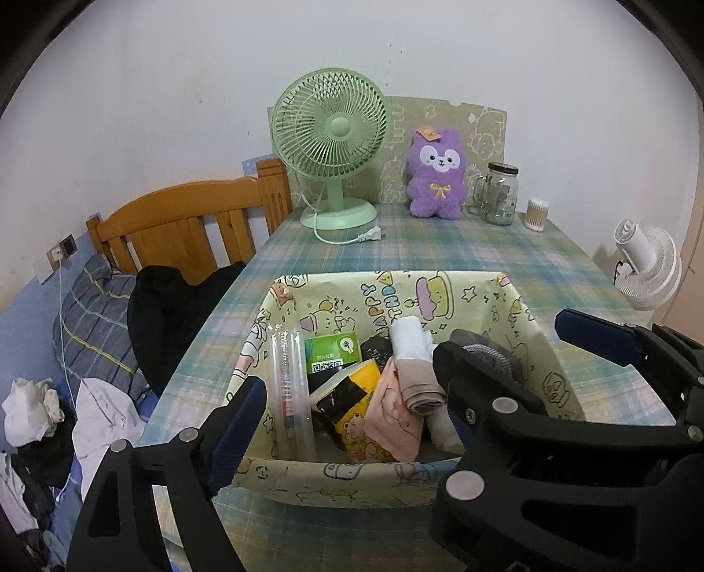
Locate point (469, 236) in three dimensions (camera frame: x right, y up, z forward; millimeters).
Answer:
(225, 139, 489)

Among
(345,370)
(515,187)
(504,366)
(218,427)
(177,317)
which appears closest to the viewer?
(218,427)

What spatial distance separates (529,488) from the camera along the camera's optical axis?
3.6 cm

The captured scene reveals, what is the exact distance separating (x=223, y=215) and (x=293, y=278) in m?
0.624

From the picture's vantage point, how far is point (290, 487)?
0.325 ft

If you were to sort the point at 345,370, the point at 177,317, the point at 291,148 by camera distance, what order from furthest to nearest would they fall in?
the point at 177,317 > the point at 291,148 > the point at 345,370

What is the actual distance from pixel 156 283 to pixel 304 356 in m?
0.693

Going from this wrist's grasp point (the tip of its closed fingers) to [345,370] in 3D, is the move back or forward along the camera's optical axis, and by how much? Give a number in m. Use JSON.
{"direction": "forward", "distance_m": 0.047}

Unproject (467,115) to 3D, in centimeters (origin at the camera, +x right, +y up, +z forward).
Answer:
(27.0, 46.3, 49.2)

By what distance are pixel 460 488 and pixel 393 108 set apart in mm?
689

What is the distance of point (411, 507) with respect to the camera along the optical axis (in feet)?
0.505

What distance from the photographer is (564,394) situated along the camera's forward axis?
0.383 ft

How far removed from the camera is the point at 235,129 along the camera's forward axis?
0.542 m

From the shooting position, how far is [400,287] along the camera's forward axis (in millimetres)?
214

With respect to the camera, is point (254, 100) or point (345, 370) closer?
point (345, 370)

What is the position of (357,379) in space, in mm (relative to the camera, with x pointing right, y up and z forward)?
(2, -45, 167)

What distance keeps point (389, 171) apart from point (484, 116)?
0.294m

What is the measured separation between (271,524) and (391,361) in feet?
0.507

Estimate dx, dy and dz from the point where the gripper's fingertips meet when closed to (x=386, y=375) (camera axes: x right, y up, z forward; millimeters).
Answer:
(20, -8, 38)

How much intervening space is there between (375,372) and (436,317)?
0.277ft

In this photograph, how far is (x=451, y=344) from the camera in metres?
0.099

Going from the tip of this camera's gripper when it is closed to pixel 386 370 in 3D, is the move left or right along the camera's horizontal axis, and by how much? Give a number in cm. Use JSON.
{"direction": "right", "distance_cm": 2.1}

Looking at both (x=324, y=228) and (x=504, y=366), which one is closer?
(x=504, y=366)

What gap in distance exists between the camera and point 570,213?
588mm

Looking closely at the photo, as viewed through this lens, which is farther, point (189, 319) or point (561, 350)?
point (189, 319)

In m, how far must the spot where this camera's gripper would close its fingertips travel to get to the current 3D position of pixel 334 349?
0.068

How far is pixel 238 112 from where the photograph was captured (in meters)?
0.514
